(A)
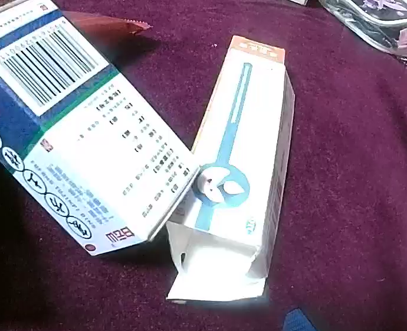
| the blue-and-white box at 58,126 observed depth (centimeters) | 8.5 |
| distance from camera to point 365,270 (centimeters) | 12.8 |
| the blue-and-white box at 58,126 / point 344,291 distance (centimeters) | 11.0 |
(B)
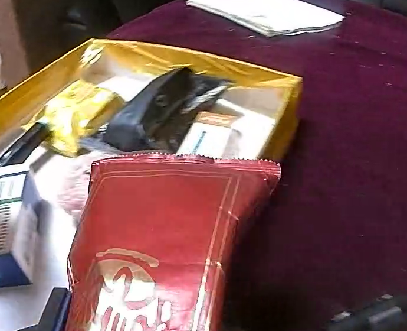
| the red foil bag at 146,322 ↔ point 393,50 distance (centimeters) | 51.1 |
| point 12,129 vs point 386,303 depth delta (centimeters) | 12.5 |
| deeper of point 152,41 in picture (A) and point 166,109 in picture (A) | point 152,41 in picture (A) |
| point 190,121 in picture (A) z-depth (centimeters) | 16.3 |
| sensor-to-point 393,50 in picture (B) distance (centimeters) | 45.2 |
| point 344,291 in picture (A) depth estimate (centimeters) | 12.1 |
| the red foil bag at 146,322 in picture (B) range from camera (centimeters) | 8.6 |
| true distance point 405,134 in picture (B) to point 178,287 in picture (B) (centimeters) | 30.3 |
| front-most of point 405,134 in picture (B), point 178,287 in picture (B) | point 178,287 in picture (B) |
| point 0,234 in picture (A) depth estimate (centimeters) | 11.3 |
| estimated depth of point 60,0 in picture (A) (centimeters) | 22.9 |
